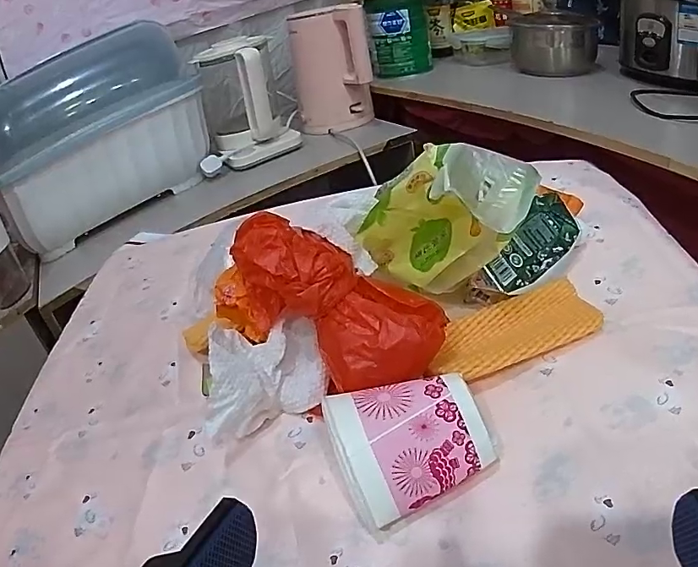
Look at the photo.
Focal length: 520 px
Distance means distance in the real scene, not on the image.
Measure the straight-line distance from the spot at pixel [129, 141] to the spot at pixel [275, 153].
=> That's roughly 26.1cm.
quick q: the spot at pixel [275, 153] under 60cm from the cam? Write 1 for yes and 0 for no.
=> 0
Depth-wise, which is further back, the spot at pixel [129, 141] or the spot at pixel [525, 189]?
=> That's the spot at pixel [129, 141].
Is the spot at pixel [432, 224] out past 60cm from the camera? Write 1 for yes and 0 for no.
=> 0
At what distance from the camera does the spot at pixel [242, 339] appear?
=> 35.9cm or so.
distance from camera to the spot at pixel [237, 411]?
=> Estimated at 32.6cm.
